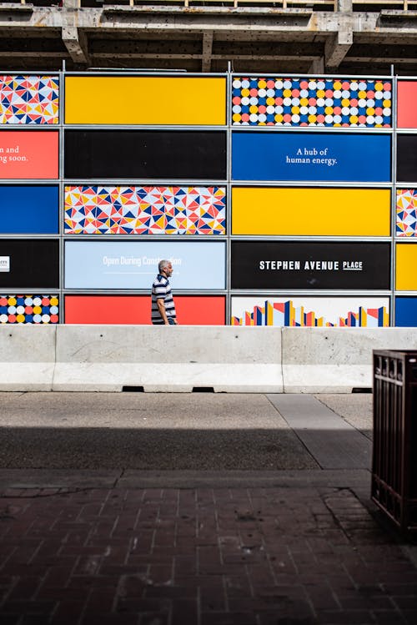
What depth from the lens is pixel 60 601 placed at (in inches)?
118

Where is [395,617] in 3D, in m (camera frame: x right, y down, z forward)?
(0.87, 1.41, 2.88)

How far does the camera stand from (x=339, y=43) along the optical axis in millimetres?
21609

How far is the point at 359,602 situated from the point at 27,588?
5.40ft

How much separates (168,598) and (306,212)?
1093 centimetres

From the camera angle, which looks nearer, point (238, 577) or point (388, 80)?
point (238, 577)

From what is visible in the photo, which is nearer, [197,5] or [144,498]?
[144,498]

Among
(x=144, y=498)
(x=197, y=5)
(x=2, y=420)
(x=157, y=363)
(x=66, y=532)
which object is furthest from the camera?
(x=197, y=5)

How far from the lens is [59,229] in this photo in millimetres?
12945

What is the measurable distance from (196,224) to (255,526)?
956cm

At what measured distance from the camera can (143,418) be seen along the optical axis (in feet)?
25.7

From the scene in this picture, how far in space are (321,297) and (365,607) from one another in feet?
34.2

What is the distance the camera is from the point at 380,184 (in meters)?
13.1

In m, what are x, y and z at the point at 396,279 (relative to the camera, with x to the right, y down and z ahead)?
(3.99, -0.71, 13.16)

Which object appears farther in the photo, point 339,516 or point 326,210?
point 326,210

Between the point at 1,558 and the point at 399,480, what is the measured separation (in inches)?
95.1

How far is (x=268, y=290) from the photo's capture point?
1303cm

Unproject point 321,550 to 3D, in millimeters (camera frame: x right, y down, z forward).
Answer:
(665, 1398, 3646)

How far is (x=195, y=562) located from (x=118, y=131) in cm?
1114

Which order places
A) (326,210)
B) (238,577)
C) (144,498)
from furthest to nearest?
1. (326,210)
2. (144,498)
3. (238,577)

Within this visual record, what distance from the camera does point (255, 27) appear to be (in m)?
21.5

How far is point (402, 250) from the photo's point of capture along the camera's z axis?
13156mm

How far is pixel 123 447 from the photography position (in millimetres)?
6273
